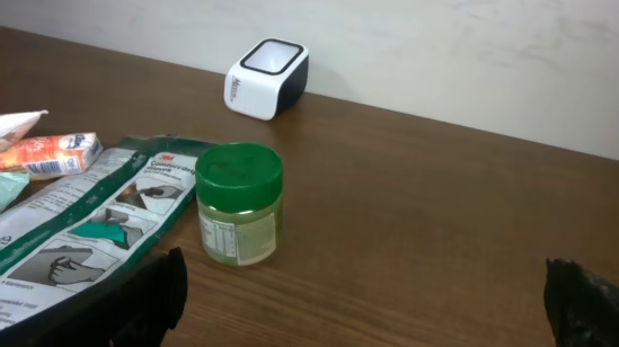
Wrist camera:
To avoid the teal packet at (81,230), the gripper should sidestep right.
The horizontal direction the teal packet at (81,230) must move in the image to reach the smooth green lid is right.
If the robot picked up the smooth green lid, it would carry it to the orange packet at (53,156) by moving it to the left in the frame.
Looking at the image, the smooth green lid is positioned relative to the teal packet at (81,230) in this vertical direction: up.
Vertical direction in the photo, the teal packet at (81,230) to the orange packet at (53,156): up.
